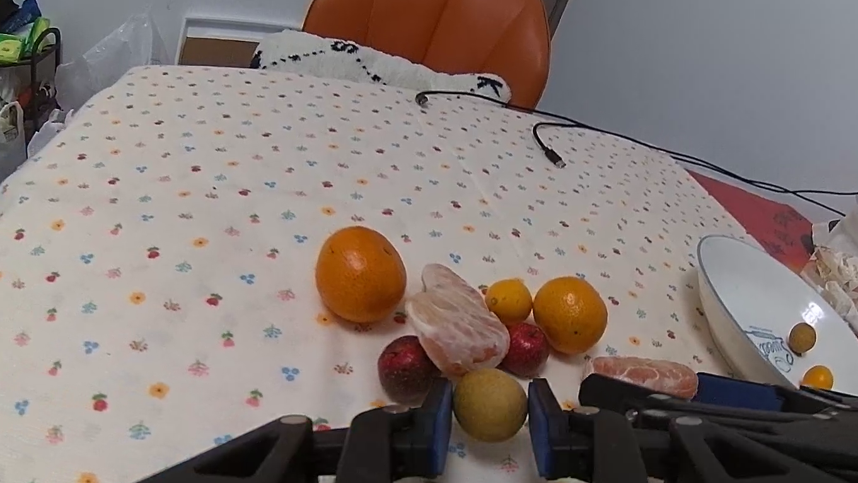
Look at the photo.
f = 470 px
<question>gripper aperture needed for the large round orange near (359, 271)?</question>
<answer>Probably around 1.6 inches.</answer>
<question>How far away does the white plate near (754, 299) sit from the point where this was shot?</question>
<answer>I'd say 14.3 inches.</answer>
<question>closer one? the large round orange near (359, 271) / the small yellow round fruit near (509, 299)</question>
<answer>Closer: the large round orange</answer>
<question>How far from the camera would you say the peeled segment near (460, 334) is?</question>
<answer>It's about 6.4 inches away.</answer>
